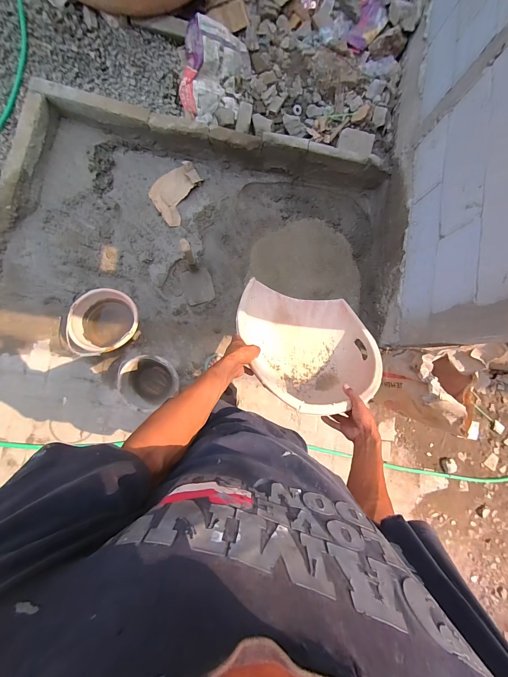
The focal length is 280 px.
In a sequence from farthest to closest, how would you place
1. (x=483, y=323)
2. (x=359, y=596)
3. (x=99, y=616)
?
1. (x=483, y=323)
2. (x=359, y=596)
3. (x=99, y=616)

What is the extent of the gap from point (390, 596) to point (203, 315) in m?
1.516

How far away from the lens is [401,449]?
159.1cm

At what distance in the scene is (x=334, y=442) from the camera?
1.503 m

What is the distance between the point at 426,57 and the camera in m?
1.501

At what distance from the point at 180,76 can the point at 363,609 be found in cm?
228.9

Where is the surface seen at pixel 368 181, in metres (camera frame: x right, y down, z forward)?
(0.714, -0.975, 1.733)

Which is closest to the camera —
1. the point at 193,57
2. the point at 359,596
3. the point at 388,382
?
the point at 359,596

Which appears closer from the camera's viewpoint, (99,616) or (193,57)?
(99,616)

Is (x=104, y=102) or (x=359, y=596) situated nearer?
(x=359, y=596)

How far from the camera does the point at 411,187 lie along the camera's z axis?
1462 mm

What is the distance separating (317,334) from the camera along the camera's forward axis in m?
0.920

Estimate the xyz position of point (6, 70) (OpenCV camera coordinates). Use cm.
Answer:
(-135.7, -146.9, 152.8)

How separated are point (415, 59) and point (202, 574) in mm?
2477

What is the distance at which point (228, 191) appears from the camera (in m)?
1.747

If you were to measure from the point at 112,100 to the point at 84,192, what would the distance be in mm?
518

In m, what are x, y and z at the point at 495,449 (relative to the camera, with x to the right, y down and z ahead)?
(1.478, 0.678, 1.704)

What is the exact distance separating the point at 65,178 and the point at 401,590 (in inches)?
81.66

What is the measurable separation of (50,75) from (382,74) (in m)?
1.961

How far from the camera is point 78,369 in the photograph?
4.616 feet

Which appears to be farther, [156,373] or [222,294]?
[222,294]

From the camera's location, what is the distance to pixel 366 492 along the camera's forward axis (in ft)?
1.592

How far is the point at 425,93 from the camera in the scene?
145.6 centimetres
